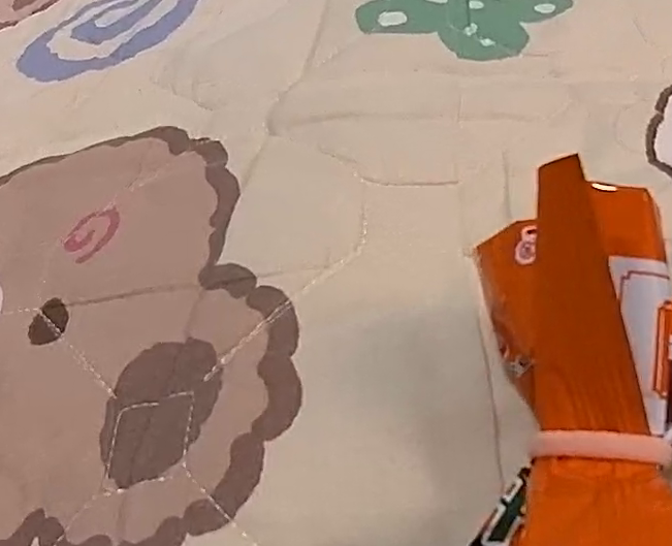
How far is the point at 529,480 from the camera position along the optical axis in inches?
3.90

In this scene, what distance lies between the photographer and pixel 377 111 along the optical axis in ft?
0.731

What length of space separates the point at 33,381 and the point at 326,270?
9.3 centimetres

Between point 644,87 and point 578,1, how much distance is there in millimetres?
78

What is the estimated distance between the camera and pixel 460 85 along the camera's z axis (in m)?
0.227

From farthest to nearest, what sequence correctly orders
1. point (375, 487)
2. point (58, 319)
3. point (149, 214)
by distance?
1. point (149, 214)
2. point (58, 319)
3. point (375, 487)

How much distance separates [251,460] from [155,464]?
0.026 meters

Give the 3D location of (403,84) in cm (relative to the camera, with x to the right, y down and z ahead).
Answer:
(2.1, -7.1, 23.2)

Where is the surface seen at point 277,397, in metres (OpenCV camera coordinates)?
(-0.015, 0.029, 0.152)

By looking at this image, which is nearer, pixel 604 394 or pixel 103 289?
pixel 604 394

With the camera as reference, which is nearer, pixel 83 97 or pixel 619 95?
pixel 619 95

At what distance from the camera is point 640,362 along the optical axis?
0.327ft

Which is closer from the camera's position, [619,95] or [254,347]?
[254,347]

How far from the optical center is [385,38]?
25.7 centimetres

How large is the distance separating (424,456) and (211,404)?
56 millimetres

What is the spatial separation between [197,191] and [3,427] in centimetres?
9.6

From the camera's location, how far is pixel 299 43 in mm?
266

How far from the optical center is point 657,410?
9.7 cm

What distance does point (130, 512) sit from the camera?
139mm

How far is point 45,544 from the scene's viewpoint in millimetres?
138

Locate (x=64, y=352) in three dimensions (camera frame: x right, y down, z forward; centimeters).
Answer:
(-8.3, 1.9, 17.8)

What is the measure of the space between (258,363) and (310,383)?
0.051 feet

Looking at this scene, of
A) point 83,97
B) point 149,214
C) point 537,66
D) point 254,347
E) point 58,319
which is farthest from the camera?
point 83,97
